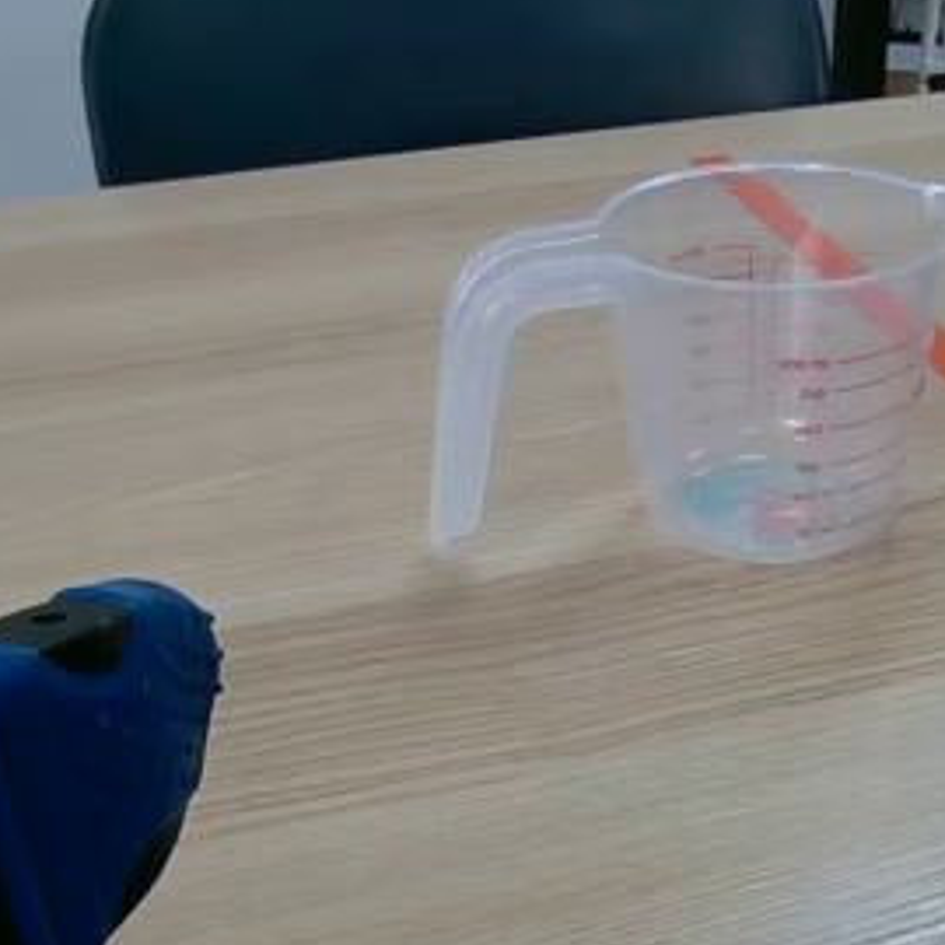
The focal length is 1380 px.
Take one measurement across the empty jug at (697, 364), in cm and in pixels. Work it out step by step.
Actual span ≈ 10.5 cm
Edges: (686, 539), (711, 166)
Span in pixels = √((711 - 686)² + (539 - 166)²) = 374 px
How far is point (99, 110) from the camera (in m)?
0.730
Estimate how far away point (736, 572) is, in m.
0.375
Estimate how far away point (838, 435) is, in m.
0.351
